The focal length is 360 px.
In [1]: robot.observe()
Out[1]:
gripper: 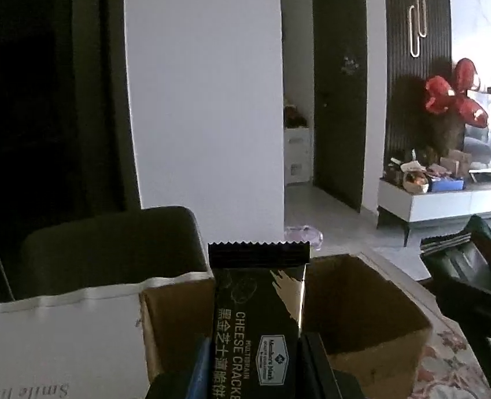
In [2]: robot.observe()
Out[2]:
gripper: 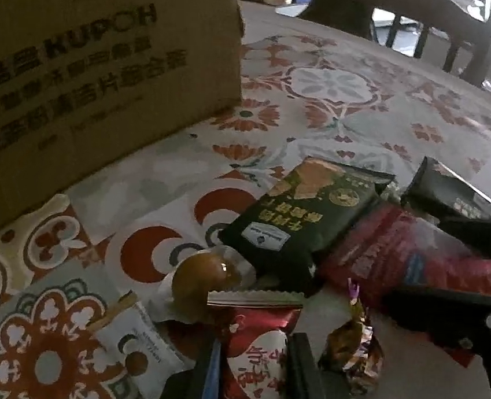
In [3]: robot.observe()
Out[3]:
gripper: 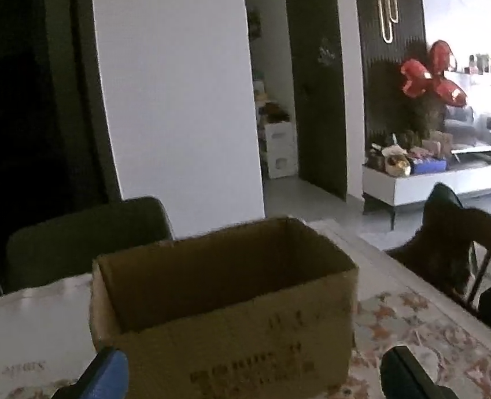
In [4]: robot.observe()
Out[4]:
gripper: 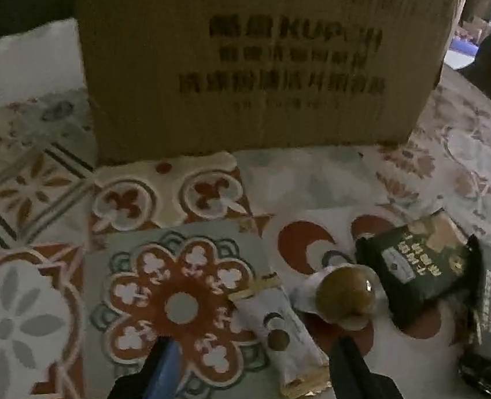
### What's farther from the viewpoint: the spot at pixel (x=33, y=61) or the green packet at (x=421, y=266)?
The spot at pixel (x=33, y=61) is more distant.

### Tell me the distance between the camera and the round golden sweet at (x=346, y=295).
Approximately 5.9 in.

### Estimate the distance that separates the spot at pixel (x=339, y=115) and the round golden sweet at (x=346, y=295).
Straight line: 5.1 in.

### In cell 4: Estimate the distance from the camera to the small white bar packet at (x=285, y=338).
5.3 in from the camera.

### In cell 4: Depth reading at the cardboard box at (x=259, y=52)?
That's 7.3 in.

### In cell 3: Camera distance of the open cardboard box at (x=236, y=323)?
Depth: 10.3 in.

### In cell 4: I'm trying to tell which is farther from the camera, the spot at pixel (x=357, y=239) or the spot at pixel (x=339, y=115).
I'd go with the spot at pixel (x=339, y=115).

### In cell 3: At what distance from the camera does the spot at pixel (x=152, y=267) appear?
I'd say 14.8 in.

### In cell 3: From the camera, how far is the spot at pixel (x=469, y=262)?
Roughly 25.2 in from the viewpoint.

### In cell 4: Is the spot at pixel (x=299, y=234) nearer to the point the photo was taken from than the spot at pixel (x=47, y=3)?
Yes.

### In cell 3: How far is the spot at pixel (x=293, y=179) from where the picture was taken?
Estimated at 147.4 in.

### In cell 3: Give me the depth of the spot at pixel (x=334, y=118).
Maybe 114.7 in.

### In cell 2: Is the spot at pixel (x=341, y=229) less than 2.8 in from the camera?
No.

